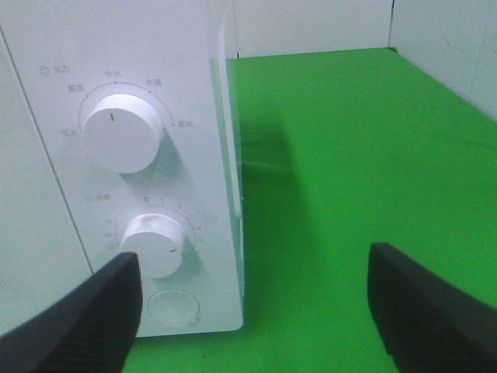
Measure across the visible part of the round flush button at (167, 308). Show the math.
Actual size ≈ 3.4 cm
Endpoints: (148, 308), (199, 308)
Apparent size = 199 − 148 = 51 px
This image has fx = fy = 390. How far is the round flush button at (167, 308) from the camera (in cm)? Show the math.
Distance from the camera = focal length × actual size / apparent size = 390 × 3.4 / 51 = 26.0 cm
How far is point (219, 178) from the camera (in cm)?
22.0
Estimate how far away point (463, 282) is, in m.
0.336
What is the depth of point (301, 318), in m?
0.307
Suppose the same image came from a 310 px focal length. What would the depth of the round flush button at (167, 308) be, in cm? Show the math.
Distance from the camera = focal length × actual size / apparent size = 310 × 3.4 / 51 = 20.7 cm
